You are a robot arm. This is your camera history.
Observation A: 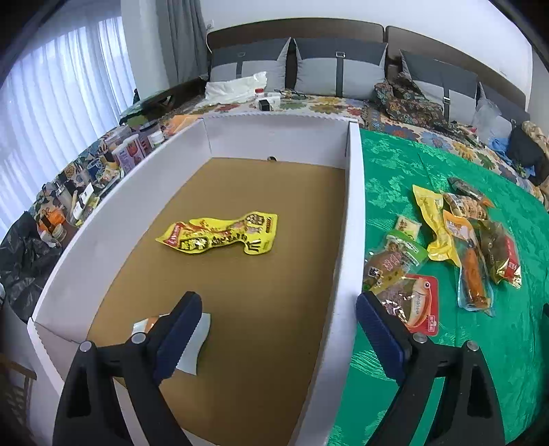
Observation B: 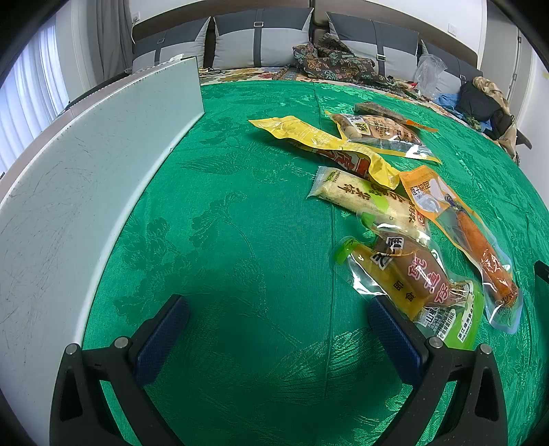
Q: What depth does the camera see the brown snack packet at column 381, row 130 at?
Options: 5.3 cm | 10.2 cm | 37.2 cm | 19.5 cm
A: 19.5 cm
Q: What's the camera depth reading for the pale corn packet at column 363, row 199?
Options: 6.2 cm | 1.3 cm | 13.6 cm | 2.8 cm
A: 13.6 cm
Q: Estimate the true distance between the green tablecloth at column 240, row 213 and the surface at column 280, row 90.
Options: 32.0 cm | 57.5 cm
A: 32.0 cm
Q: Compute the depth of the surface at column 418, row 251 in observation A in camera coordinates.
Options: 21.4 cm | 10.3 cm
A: 21.4 cm
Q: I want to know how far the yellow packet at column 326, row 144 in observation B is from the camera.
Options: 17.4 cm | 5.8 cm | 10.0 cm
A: 17.4 cm
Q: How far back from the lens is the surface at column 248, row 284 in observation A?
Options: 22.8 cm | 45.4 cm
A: 22.8 cm
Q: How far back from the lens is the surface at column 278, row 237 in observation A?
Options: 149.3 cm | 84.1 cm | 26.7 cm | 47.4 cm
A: 26.7 cm
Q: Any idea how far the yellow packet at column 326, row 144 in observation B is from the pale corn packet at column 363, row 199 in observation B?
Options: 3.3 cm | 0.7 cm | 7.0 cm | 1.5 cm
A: 7.0 cm
